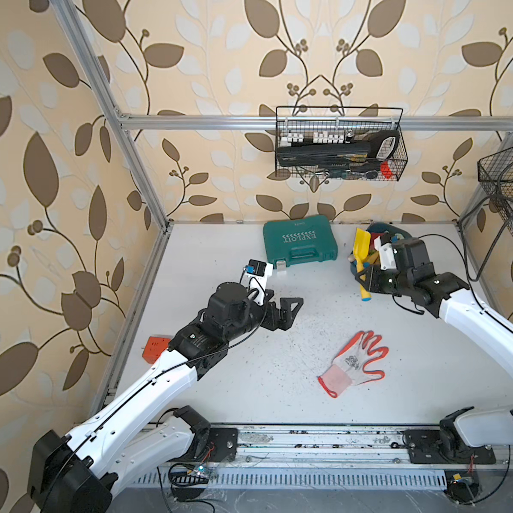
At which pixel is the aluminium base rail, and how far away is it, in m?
(240, 457), 0.740 m
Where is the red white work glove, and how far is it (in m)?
(347, 367), 0.866 m
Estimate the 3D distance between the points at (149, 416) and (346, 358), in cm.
55.4
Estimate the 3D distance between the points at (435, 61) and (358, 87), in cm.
20.4
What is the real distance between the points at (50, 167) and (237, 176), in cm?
53.0
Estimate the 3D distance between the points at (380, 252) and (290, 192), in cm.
49.9
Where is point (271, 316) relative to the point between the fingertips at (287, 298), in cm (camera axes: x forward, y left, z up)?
-10.3, 3.0, -2.3
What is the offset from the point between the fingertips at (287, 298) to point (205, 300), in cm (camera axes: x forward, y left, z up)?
-19.6, 14.0, 2.5
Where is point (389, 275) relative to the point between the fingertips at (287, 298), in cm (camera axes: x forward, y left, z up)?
-3.8, -23.3, 5.7
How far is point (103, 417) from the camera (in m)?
0.439
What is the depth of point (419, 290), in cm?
60.1
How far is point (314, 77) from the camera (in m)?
0.853
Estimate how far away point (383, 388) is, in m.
0.841
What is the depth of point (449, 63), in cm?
82.7
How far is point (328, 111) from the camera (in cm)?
92.4
